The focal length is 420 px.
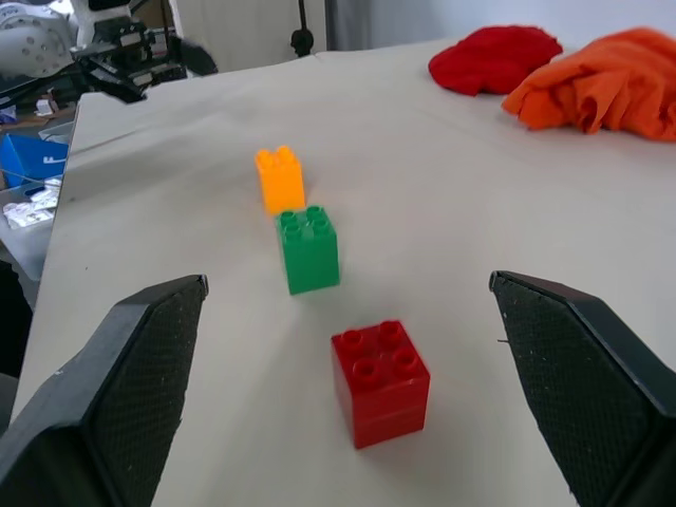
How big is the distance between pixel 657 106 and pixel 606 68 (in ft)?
0.189

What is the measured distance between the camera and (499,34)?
22.75 inches

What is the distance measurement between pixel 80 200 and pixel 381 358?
330mm

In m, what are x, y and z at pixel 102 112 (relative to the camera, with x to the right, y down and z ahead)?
(-0.311, -0.189, 0.561)

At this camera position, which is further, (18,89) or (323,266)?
(18,89)

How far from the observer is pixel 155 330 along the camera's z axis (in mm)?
72

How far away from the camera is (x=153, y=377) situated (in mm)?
71

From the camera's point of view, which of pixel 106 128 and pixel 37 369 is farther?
pixel 106 128

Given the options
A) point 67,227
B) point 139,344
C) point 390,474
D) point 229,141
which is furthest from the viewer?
point 229,141

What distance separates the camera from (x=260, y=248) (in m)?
0.289

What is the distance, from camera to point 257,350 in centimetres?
21.7

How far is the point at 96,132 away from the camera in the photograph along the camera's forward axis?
0.502 m

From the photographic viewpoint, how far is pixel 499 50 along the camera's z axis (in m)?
0.565

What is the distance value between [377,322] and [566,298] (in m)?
0.154

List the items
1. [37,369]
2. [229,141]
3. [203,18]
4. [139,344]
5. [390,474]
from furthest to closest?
[203,18] > [229,141] > [37,369] > [390,474] > [139,344]

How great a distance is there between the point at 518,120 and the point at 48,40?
0.453m

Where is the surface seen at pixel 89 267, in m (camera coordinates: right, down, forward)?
(-0.169, 0.011, 0.288)

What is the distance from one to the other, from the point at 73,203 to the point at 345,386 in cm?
32.2

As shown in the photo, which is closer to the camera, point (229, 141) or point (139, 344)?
point (139, 344)

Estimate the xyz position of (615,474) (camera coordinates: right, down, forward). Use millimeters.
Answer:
(42, 33, 61)

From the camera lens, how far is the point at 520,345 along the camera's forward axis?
89mm

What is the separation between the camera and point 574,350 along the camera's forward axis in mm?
70

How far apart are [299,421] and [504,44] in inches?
22.92
